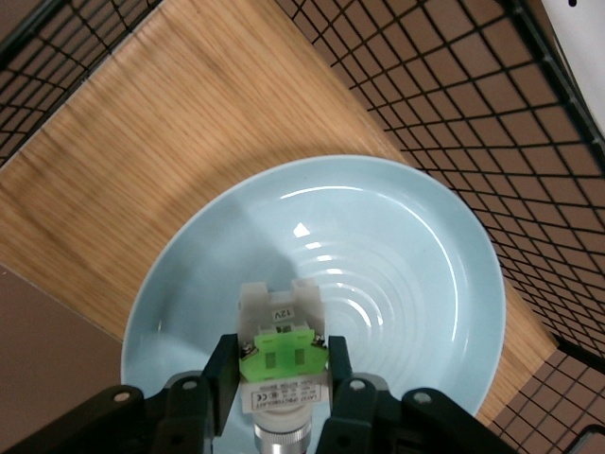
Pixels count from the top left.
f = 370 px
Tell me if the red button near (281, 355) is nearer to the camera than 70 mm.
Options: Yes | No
No

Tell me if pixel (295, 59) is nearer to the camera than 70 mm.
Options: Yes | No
No

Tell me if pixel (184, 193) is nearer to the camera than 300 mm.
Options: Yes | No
Yes

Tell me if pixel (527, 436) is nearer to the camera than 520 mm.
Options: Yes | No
Yes

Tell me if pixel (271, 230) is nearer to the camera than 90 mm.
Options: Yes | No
No

